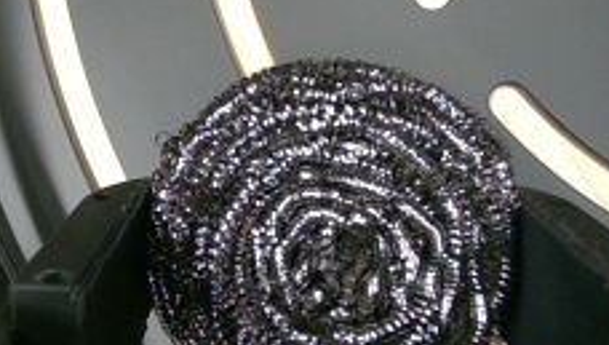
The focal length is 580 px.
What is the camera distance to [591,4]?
0.125 meters

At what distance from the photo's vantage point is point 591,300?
0.071m

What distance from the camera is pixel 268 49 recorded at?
5.00 inches

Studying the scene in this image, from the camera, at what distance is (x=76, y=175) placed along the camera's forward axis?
12.7 cm

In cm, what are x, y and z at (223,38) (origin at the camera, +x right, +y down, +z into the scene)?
(-1.8, -2.9, 12.8)

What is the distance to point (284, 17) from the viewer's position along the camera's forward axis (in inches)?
5.01

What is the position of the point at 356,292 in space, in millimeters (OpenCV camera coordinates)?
(6, 15, 75)

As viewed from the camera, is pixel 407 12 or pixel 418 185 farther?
pixel 407 12

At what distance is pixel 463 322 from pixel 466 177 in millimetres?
19

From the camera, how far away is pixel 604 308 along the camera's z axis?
0.068 m

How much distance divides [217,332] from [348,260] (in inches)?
0.80

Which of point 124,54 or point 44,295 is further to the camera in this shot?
point 124,54

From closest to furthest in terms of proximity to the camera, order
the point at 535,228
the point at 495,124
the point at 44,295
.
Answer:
the point at 44,295 → the point at 535,228 → the point at 495,124

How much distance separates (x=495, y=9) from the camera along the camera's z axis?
0.412 ft

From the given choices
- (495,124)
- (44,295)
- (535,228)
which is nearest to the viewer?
(44,295)

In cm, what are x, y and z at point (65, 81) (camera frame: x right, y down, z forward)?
(-5.4, -2.1, 12.8)

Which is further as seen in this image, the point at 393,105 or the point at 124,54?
the point at 124,54

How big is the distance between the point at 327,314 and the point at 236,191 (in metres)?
0.020

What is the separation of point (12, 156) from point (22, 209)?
0.012 meters

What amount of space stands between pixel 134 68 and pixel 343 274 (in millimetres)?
78

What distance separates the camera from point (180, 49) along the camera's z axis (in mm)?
128

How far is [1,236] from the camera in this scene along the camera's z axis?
126mm

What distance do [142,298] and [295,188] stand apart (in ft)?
0.096
